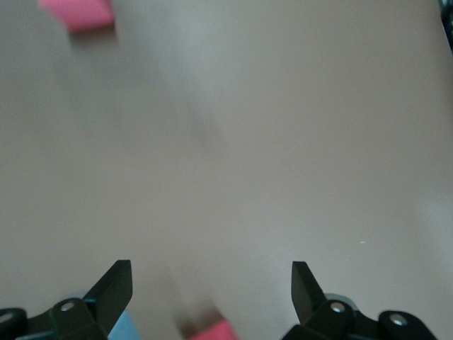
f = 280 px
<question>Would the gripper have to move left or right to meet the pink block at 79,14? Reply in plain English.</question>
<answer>Hmm, left.</answer>
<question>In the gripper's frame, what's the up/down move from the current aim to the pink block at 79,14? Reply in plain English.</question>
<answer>It's 9.3 inches up.</answer>
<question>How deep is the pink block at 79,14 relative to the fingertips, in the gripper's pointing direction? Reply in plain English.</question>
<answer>7.1 inches ahead.</answer>
